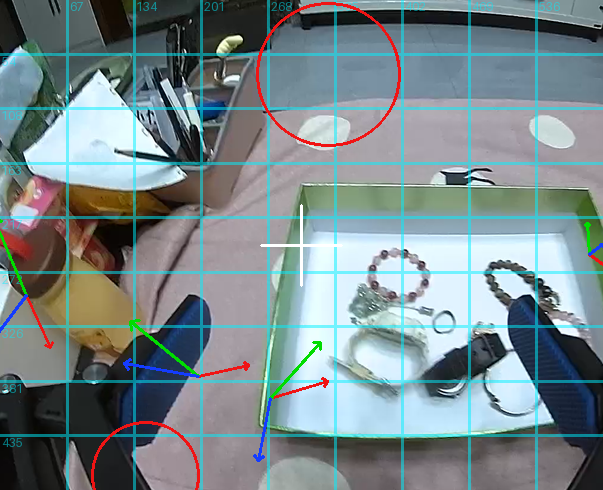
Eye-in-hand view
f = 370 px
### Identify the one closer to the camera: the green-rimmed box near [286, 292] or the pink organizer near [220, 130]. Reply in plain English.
The green-rimmed box sits closer.

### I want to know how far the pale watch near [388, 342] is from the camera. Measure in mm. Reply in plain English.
Estimated at 301 millimetres.

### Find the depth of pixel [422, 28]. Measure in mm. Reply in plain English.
The camera is 1495 millimetres from pixel [422, 28].

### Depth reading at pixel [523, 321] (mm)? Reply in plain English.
It's about 94 millimetres away.

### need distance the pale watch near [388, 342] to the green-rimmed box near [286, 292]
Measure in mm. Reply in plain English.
That's roughly 99 millimetres.

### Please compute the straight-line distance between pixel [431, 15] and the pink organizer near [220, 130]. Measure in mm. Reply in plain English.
Best guess: 1640 millimetres.

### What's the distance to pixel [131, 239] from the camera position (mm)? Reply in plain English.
About 423 millimetres.

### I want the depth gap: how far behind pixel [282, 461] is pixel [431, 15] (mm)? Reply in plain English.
Something like 1209 millimetres.

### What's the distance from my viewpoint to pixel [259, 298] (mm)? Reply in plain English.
Depth: 347 millimetres.

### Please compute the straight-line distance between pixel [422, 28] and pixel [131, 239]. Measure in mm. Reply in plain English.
Best guess: 1694 millimetres.

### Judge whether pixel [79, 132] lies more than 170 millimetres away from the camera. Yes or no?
Yes

